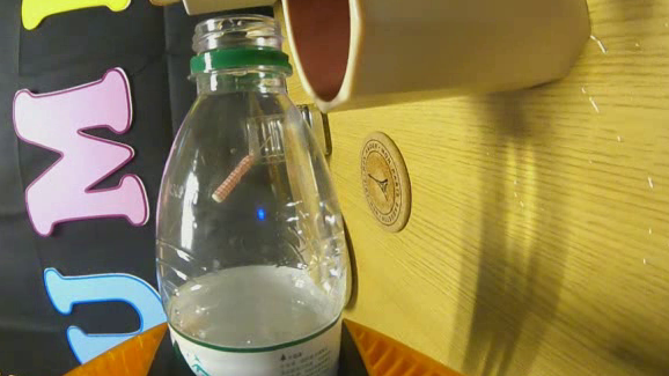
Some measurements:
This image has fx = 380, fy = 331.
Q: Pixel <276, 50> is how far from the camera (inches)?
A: About 4.2in.
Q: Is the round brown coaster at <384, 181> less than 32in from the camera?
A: Yep.
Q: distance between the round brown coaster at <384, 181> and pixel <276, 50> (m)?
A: About 0.274m.
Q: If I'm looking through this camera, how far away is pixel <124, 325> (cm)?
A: About 70.7cm.
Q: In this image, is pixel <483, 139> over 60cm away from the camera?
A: Nope.
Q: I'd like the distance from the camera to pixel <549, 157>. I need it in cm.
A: About 18.6cm.
